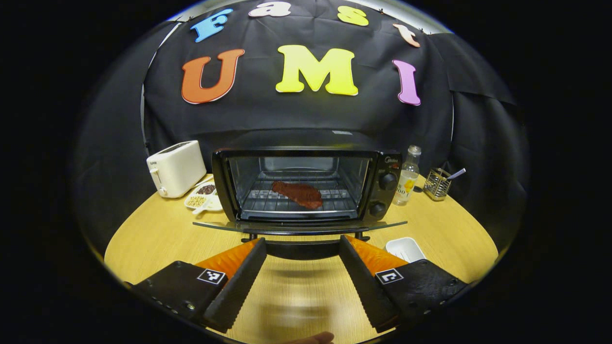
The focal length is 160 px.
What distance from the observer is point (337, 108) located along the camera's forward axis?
22.03 inches

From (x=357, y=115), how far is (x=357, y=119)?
0.021 metres

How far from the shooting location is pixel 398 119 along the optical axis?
1.920ft

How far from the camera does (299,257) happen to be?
5.14 inches

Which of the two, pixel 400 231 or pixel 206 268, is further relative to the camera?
pixel 400 231

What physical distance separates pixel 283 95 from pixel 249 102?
139 millimetres

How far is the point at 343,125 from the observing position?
0.582 metres

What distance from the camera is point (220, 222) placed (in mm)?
313

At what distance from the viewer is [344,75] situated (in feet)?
1.673

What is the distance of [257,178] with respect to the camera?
42.1 centimetres

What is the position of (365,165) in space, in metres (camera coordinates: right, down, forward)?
(0.105, -0.014, 0.259)

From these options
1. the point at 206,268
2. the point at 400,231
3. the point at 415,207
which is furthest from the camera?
the point at 415,207

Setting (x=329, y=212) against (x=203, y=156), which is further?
(x=203, y=156)

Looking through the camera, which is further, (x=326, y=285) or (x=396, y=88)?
(x=396, y=88)

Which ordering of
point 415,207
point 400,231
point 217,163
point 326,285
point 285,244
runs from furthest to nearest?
point 415,207 > point 400,231 > point 217,163 > point 326,285 > point 285,244

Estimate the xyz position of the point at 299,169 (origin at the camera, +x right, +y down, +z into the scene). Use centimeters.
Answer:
(-2.1, -1.0, 48.3)

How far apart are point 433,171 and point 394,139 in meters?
0.278

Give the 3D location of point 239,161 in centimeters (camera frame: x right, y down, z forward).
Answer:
(-13.4, -2.4, 29.4)

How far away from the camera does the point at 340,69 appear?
50.1 centimetres

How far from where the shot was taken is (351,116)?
0.571m

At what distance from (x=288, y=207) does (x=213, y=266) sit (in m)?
0.243

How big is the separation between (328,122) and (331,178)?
0.271 metres

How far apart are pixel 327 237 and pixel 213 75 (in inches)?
30.66
